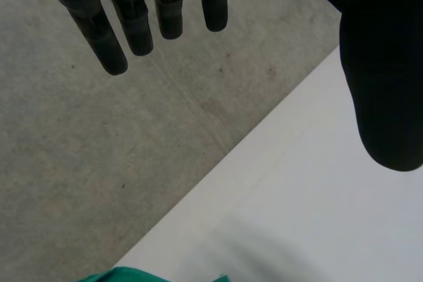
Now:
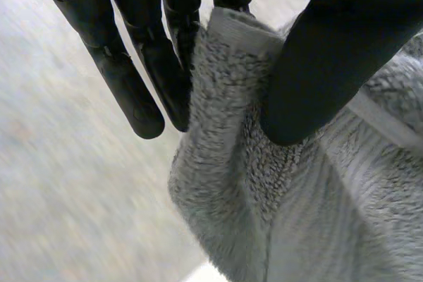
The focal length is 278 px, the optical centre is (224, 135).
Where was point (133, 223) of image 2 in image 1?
[112, 153]
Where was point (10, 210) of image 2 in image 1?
out of view
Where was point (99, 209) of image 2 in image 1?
[73, 142]
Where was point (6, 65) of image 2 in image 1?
out of view
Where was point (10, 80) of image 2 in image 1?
out of view
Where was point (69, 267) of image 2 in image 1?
[51, 201]
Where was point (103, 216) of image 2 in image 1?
[79, 148]
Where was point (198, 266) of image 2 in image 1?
[182, 190]
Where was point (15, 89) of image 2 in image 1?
out of view
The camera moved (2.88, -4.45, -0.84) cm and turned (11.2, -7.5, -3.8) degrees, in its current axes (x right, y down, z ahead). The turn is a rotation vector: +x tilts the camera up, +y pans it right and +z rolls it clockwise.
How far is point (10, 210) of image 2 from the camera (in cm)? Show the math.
In image 1: out of view, so can't triangulate
Depth by eye ≈ 45.5 cm
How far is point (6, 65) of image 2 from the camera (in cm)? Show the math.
In image 1: out of view, so can't triangulate
Depth by eye ≈ 47.3 cm
